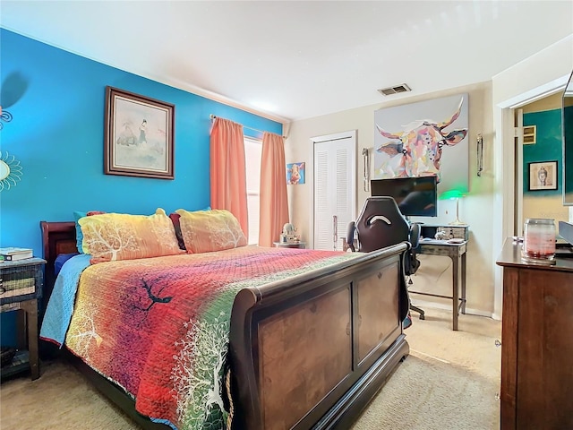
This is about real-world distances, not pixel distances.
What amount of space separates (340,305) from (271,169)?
3.21 m

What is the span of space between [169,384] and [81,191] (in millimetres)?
2176

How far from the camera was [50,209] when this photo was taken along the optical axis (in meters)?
2.56

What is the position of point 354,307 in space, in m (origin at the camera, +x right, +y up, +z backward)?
(0.39, -0.52, -1.79)

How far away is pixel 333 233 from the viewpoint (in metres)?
4.59

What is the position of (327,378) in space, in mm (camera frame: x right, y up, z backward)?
(199, -799, -1547)

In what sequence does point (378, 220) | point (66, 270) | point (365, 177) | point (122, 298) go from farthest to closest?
point (365, 177), point (378, 220), point (66, 270), point (122, 298)

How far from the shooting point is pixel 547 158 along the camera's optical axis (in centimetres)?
380

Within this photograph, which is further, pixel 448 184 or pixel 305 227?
pixel 305 227

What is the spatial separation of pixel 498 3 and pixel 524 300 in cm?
195

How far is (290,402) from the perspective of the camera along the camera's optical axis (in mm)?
1291

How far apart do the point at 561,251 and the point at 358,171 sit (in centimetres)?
283

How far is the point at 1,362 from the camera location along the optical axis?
2.14m

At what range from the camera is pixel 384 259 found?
2.15 metres

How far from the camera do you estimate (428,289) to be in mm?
3807

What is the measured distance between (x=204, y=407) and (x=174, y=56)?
110 inches

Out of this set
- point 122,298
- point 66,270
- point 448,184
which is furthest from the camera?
point 448,184

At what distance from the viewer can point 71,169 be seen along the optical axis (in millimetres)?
2689

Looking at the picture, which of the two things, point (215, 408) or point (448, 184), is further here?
point (448, 184)

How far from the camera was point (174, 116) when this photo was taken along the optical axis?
3438mm

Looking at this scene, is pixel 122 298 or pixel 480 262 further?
pixel 480 262

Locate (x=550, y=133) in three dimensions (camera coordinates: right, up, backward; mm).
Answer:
(3132, 962, -3758)

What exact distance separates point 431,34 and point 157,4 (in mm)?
2016
